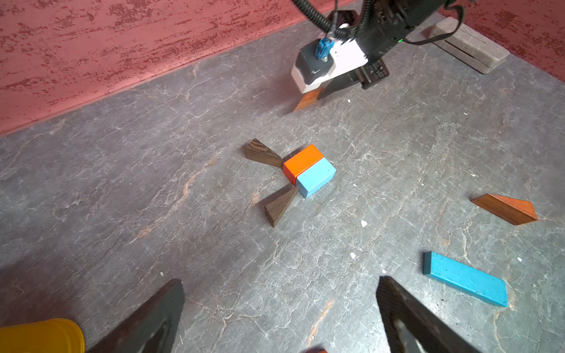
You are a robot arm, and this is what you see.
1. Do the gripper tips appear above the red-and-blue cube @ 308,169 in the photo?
No.
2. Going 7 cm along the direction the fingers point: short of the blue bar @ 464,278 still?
Yes
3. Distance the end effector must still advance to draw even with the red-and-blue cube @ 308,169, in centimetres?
21.2 cm.
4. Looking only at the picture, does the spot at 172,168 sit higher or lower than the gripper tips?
The spot at 172,168 is higher in the picture.
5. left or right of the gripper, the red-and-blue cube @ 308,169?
Right, judging by the image.
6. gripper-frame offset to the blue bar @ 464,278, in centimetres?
In the end effector's own frame, reaching the blue bar @ 464,278 takes a move of 23.6 cm to the right, 13.8 cm down and 10.8 cm forward.
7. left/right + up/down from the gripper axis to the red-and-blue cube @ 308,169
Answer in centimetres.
Go 4.2 cm to the right and 4.3 cm down.
